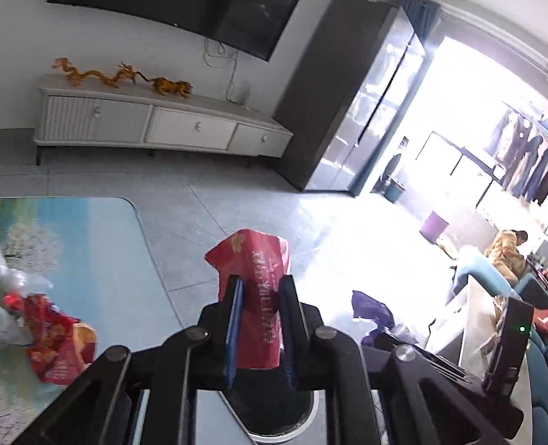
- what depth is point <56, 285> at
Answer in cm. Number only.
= 23
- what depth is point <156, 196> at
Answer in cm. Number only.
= 123
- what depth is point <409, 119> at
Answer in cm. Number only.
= 253
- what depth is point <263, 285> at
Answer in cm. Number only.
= 11
